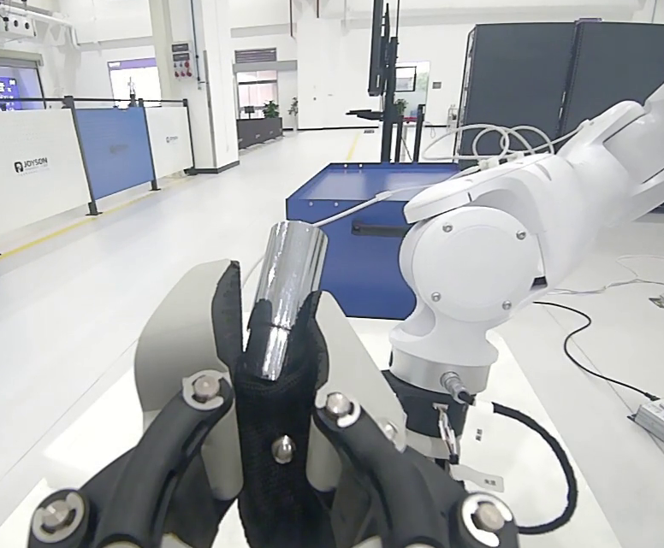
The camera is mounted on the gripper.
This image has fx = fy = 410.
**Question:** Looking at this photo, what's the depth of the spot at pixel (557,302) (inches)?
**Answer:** 92.6 in

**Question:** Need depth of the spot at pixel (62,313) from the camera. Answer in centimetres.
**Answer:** 205.5 cm

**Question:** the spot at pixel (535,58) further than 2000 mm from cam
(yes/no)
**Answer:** Yes

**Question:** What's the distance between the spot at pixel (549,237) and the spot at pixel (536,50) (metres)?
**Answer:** 4.309 m

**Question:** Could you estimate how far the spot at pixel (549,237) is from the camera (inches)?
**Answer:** 11.9 in

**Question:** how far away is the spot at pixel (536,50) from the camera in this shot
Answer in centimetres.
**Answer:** 382.0 cm

